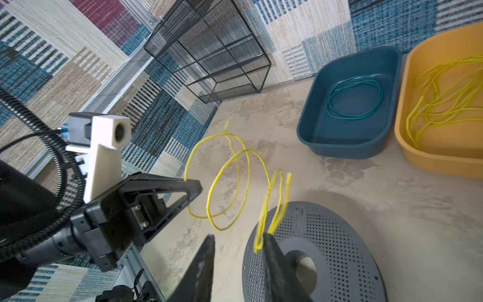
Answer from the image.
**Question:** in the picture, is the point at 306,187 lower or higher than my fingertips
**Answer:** higher

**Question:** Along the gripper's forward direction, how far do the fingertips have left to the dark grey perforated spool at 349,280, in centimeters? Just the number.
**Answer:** 5.7

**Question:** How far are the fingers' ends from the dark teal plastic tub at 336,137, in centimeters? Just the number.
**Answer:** 38.2

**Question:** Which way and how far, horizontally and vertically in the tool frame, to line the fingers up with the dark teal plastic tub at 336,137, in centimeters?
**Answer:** 22.9 right / 6.7 down

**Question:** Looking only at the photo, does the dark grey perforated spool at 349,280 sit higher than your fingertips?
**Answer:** no

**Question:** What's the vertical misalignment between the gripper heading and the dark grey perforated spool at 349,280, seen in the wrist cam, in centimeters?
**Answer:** 14.6 down

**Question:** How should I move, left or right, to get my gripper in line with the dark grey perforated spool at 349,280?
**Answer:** right

